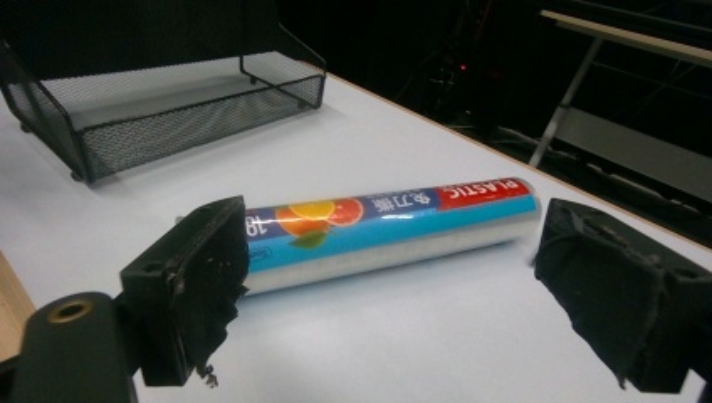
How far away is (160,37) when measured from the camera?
51.8 cm

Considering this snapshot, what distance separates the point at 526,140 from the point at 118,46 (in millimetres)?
2128

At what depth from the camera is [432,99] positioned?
2.203 metres

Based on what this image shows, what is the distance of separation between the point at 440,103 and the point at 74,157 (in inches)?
83.73

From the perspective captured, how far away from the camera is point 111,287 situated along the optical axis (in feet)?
0.815

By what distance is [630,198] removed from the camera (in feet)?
6.522

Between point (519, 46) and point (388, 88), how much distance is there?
0.722 metres

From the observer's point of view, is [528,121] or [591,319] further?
[528,121]

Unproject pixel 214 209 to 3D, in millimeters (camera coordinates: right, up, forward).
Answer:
(-30, -2, 77)

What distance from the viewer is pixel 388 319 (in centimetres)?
26.8

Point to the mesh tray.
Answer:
(192, 109)

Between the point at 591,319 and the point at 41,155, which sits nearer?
the point at 591,319

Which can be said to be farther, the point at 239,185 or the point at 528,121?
the point at 528,121

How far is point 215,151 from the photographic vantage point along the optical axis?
40.2cm

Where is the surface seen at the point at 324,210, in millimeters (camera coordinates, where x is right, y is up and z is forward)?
(-22, -7, 260)

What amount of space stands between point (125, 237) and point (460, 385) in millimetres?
271

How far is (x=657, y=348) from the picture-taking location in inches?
2.38

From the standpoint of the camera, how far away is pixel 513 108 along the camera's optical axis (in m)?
2.104
